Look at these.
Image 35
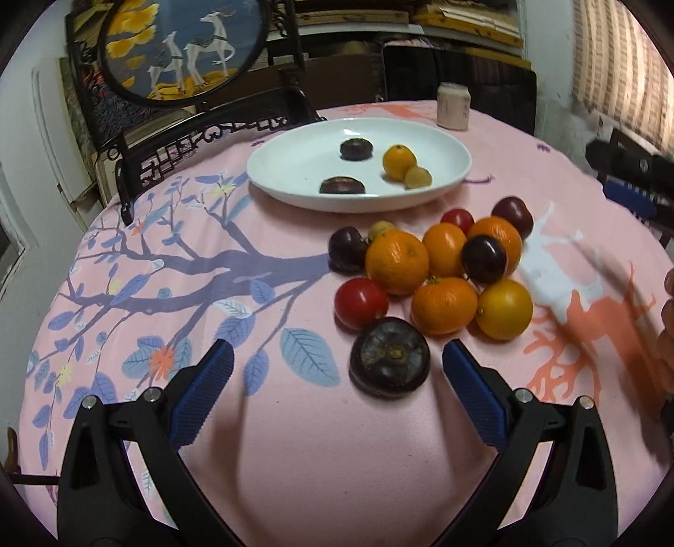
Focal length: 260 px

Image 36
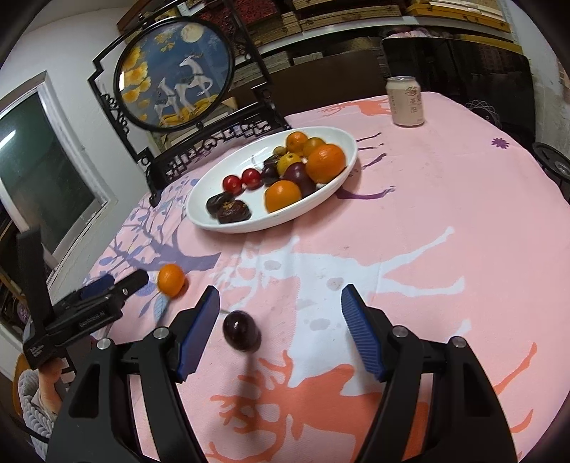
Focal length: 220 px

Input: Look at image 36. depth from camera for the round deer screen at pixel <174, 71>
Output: 36 cm.
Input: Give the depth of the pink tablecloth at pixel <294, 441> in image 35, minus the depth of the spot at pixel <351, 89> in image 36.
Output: -79 cm.
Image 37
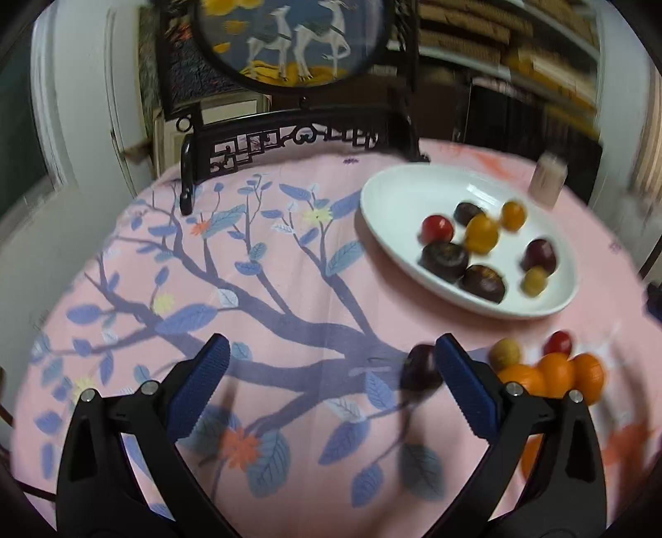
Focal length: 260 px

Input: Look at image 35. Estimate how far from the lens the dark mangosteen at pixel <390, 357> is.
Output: 12 cm.
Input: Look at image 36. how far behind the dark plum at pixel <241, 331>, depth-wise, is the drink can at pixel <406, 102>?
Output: 14 cm.
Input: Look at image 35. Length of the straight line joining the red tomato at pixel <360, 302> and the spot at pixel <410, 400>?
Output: 6 cm.
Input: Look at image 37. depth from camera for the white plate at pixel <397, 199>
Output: 28 cm.
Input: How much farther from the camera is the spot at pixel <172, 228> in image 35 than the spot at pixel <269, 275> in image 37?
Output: 5 cm.
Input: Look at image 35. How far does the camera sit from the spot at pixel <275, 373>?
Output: 14 cm.
